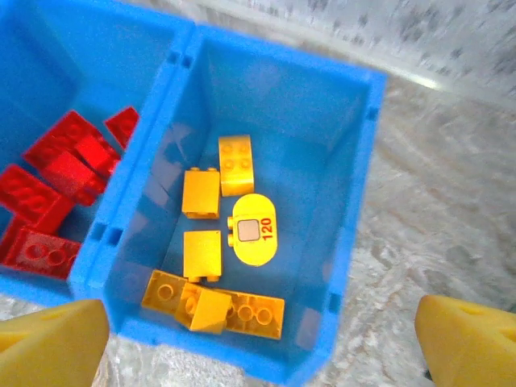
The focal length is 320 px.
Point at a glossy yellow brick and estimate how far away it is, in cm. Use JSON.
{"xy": [203, 308], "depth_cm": 24.2}
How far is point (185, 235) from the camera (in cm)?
27.3
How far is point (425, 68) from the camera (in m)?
0.39
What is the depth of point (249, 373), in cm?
23.0
